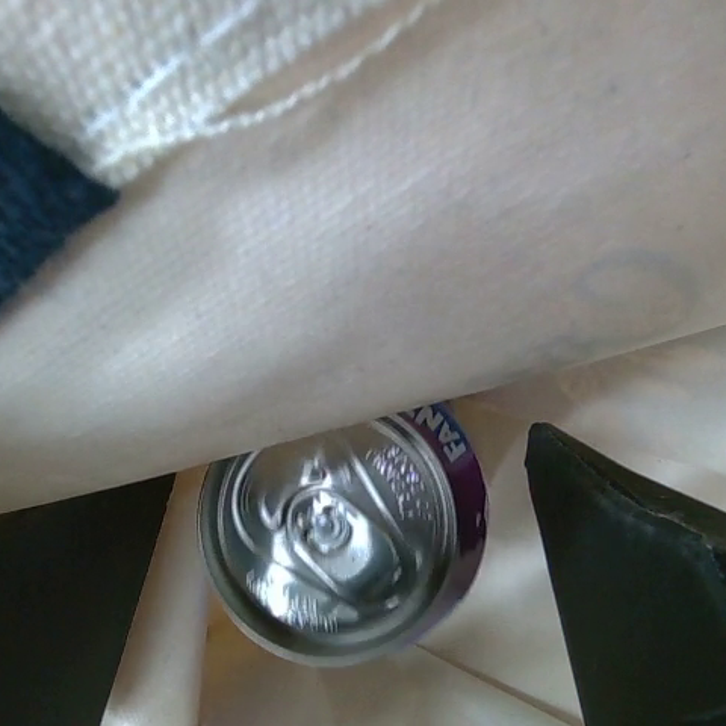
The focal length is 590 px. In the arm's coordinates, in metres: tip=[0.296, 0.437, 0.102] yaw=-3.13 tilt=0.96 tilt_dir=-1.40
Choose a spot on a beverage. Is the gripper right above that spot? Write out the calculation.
Beverage: at (335, 539)
Spot straight below the gripper: (349, 436)
Error right in the image: about 0.003 m
Error up in the image: about -0.020 m
Image right, in the arm's axes = (cos(yaw), sin(yaw)) = (cos(-3.13), sin(-3.13)) = (-1.000, -0.012)
Image up, in the arm's axes = (-sin(yaw), cos(yaw)) = (0.012, -1.000)
Move = error right * image right + error up * image up = 0.003 * (-1.000, -0.012) + (-0.020) * (0.012, -1.000) = (-0.003, 0.020) m
New position = tip + move = (0.296, 0.437) + (-0.003, 0.020) = (0.293, 0.457) m
Length of the move = sqrt((-0.003)^2 + 0.020^2) = 0.02022 m
Lined up (within 0.02 m)? 0.02022 >= 0.02, so no
